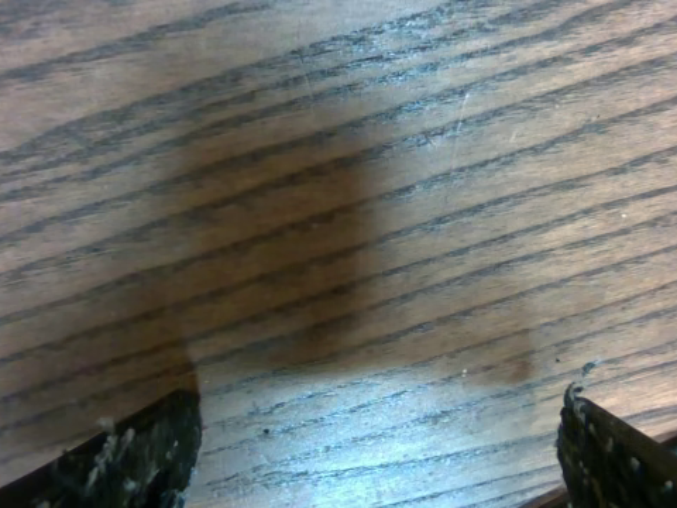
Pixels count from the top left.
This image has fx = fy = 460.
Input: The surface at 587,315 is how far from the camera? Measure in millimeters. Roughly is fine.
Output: 101
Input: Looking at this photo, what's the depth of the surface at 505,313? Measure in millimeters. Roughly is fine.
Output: 100
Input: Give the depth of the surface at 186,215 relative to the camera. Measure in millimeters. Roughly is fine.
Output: 92
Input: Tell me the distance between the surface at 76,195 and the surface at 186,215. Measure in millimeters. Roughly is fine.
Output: 20
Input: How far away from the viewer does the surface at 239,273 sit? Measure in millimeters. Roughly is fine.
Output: 95
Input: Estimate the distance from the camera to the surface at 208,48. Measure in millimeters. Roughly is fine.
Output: 86
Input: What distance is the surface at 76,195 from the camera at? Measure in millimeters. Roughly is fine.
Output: 90
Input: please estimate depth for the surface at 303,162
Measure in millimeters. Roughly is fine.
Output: 91
